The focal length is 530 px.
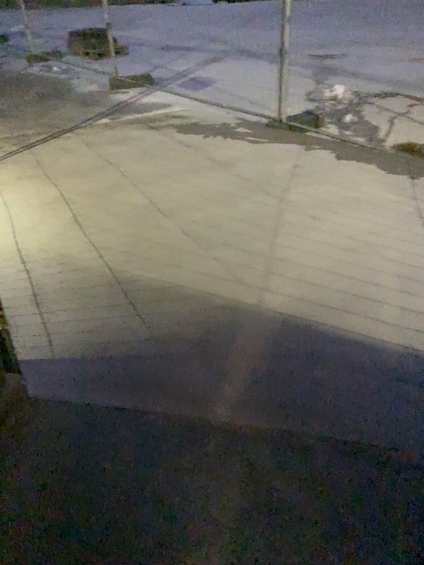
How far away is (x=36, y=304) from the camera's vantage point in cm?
275

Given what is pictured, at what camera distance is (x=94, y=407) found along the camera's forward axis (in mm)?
2002

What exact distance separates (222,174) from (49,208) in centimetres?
145

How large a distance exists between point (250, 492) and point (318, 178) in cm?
310

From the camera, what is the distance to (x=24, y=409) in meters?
2.01

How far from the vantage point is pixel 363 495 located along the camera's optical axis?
1.61m

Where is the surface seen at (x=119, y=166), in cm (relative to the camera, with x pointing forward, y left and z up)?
(488, 85, 107)

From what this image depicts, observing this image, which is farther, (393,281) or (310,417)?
(393,281)

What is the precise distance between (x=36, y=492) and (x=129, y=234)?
2.10m

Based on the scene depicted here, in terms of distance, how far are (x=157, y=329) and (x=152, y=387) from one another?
1.41 ft

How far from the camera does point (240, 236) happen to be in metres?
3.39

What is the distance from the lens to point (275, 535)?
59.3 inches

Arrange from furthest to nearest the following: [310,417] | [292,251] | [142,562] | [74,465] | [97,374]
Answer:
[292,251] > [97,374] > [310,417] > [74,465] > [142,562]

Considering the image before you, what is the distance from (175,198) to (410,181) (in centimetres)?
185

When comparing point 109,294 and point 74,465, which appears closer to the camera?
point 74,465

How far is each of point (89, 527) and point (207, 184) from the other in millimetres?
3164

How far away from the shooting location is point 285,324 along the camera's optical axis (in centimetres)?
247

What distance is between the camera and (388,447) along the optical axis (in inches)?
69.6

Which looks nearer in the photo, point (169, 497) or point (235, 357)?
point (169, 497)

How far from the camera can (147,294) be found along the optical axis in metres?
2.78

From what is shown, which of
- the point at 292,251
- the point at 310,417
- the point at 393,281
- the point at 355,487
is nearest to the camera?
the point at 355,487

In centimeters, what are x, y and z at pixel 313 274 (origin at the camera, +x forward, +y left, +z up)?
(290, -55, 4)

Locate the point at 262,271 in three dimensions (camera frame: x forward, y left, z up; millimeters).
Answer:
(2952, -282, 59)
